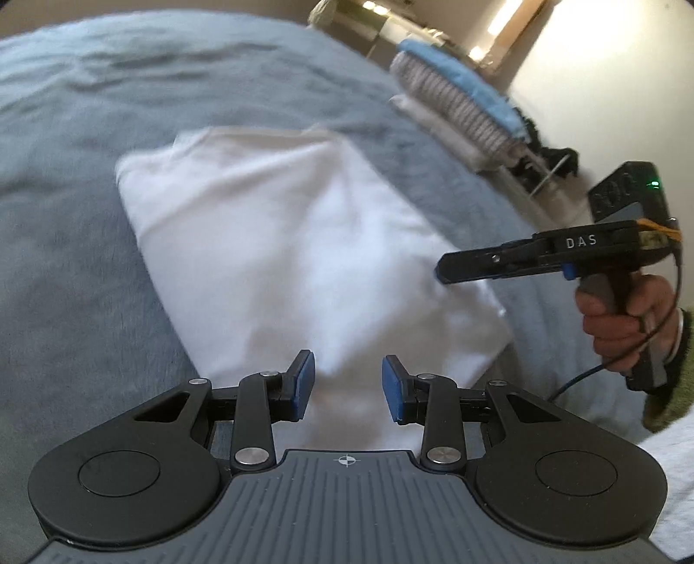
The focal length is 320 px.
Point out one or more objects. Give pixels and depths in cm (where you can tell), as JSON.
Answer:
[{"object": "grey-blue bedspread", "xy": [65, 217]}, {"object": "white garment", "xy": [299, 256], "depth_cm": 21.2}]

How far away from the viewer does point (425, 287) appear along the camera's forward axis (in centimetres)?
24.1

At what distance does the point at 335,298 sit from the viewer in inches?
8.03

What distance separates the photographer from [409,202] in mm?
376

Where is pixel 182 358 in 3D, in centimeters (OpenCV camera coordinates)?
(-9.5, 4.2, 16.6)

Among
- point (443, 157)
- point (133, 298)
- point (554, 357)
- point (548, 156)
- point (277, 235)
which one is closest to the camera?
point (133, 298)

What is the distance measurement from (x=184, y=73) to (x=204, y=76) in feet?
0.101

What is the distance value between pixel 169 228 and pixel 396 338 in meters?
0.158

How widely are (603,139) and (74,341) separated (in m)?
1.902

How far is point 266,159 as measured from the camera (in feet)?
0.844

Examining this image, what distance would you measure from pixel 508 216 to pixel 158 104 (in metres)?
0.545

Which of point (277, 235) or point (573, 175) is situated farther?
point (573, 175)

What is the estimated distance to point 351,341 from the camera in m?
0.189

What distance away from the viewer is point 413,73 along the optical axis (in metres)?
0.520

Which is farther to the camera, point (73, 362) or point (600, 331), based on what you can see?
point (600, 331)

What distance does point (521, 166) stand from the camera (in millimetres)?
1330

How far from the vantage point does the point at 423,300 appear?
234mm

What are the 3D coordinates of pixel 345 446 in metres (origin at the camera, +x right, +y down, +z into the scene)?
(-0.001, 0.085, 0.159)
